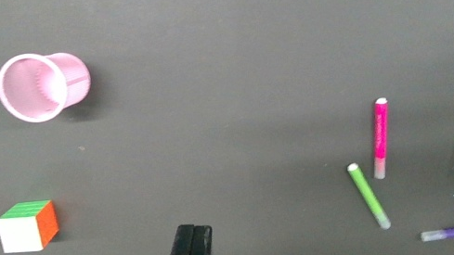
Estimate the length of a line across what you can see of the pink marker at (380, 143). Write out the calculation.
True size ≈ 13.6 cm
Edge pixels: (379, 178), (382, 97)
Size in the image = sqrt((382 - 379)^2 + (178 - 97)^2) = 81 px
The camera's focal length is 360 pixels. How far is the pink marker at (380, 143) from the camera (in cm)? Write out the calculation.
Depth = focal length * true size / size in the image = 360 * 13.6 / 81 = 60.4 cm
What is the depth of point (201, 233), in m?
0.151
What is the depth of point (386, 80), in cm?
55.9
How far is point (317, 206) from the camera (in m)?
0.613
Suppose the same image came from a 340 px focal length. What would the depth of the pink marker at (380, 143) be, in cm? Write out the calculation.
Depth = focal length * true size / size in the image = 340 * 13.6 / 81 = 57.1 cm
